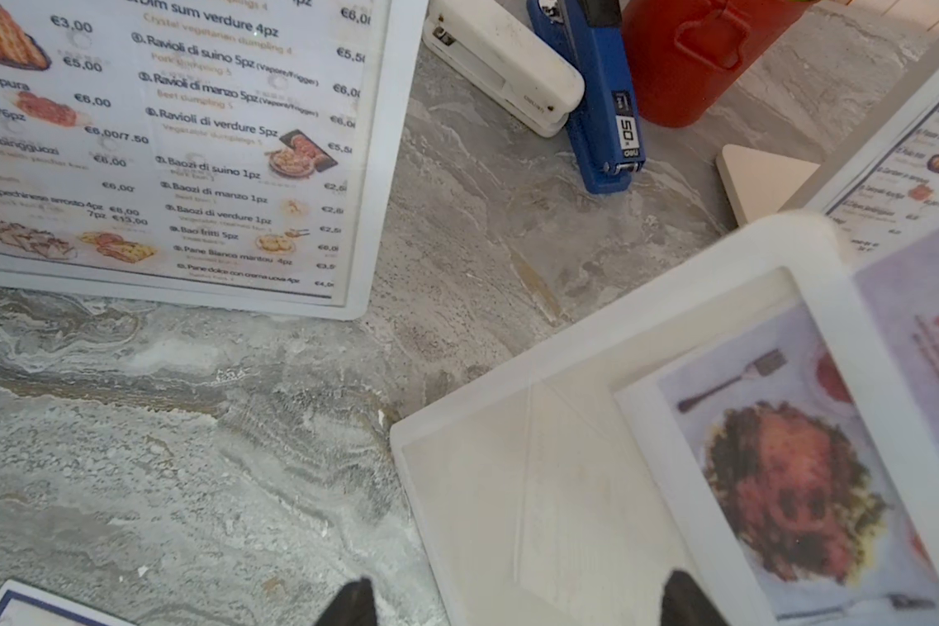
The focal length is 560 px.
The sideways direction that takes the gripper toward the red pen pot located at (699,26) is right.
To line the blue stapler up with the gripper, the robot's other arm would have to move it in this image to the left.
